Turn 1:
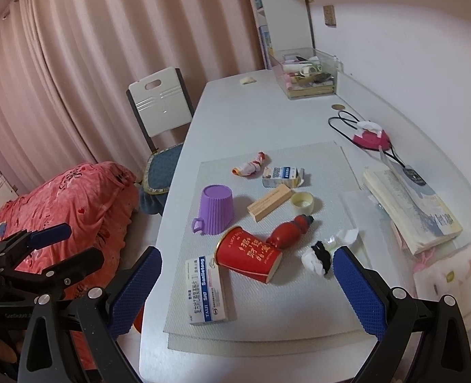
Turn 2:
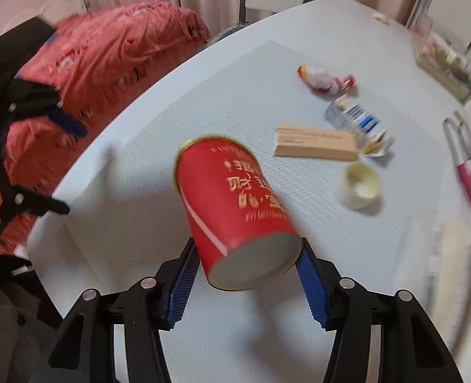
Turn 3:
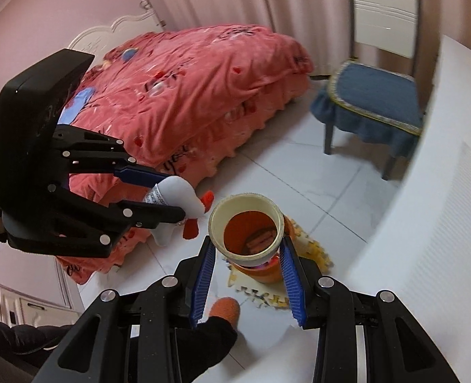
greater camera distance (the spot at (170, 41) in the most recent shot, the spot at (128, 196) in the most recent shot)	spot at (170, 41) in the most recent shot
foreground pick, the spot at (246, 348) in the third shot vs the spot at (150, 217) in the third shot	spot at (150, 217) in the third shot
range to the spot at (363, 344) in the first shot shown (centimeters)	18.3
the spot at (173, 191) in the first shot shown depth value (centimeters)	50.0
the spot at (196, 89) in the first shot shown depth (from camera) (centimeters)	129.7
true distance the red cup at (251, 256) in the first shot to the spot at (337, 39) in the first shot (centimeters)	77.3
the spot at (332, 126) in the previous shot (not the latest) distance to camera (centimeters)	22.1
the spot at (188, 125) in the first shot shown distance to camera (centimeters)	143.8
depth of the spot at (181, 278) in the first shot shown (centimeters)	33.0
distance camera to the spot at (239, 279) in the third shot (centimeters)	81.8
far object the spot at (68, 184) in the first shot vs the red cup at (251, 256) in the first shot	spot at (68, 184) in the first shot
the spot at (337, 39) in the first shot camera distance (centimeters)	54.6
